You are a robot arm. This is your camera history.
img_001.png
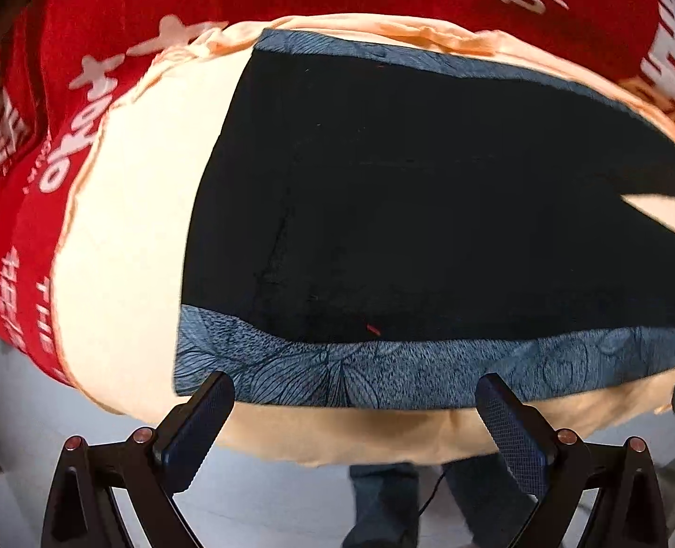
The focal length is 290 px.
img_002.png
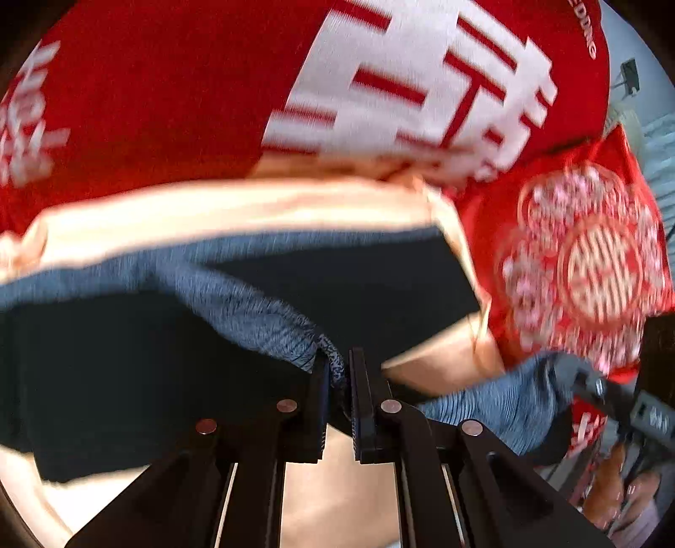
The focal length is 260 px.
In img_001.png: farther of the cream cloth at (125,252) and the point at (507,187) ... cream cloth at (125,252)
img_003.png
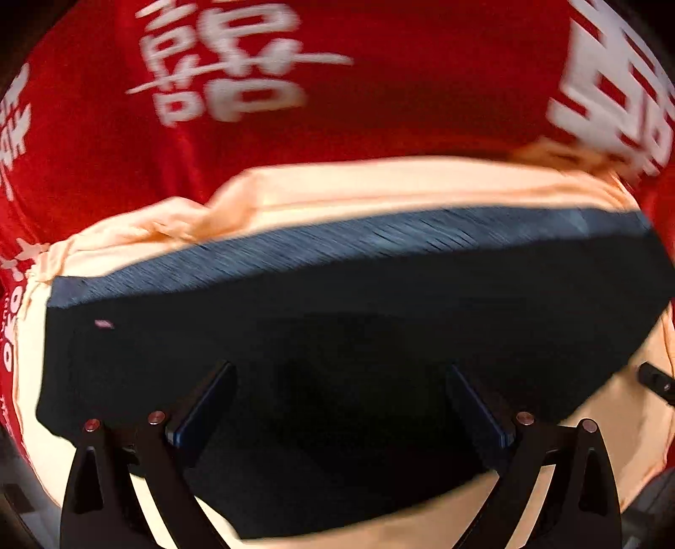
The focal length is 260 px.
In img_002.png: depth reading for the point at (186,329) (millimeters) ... 191
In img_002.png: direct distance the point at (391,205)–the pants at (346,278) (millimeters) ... 123
